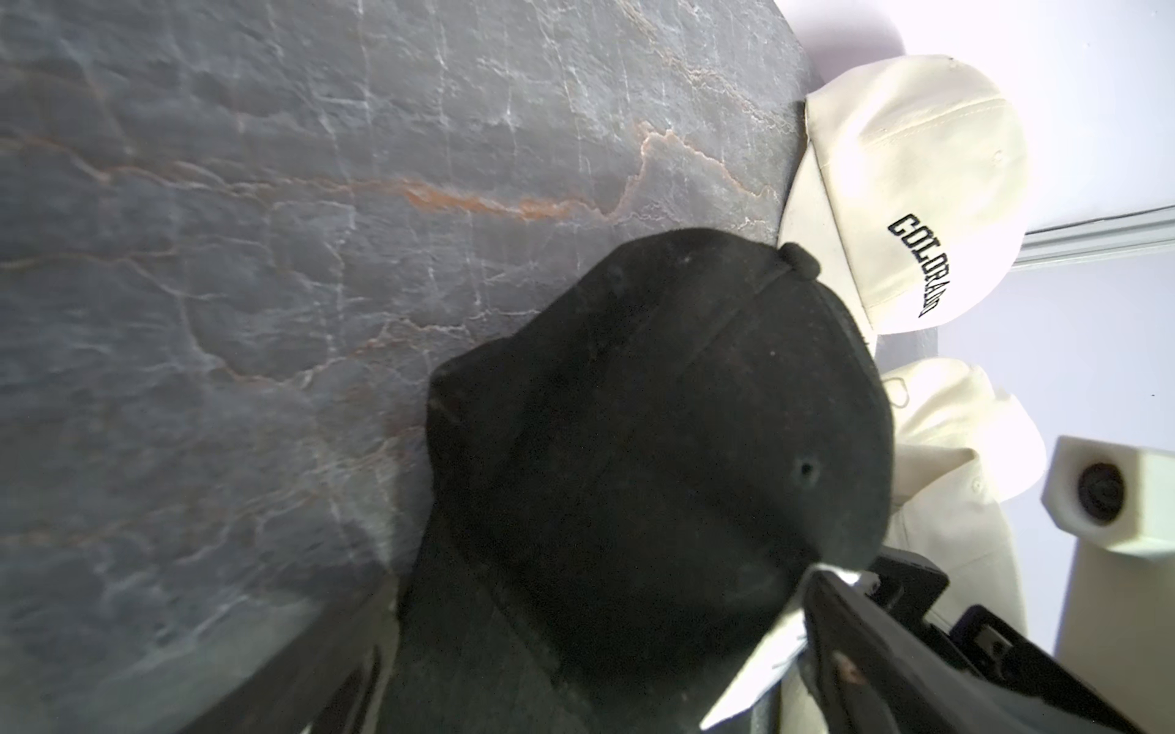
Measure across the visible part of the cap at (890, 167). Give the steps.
Actual size ≈ 18.0 cm
Edge pixels: (821, 88), (994, 286)
Size in the image = √((994 - 821)² + (286 - 88)²) = 263 px
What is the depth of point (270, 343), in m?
0.085
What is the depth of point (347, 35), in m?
0.095
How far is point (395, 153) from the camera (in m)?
0.102
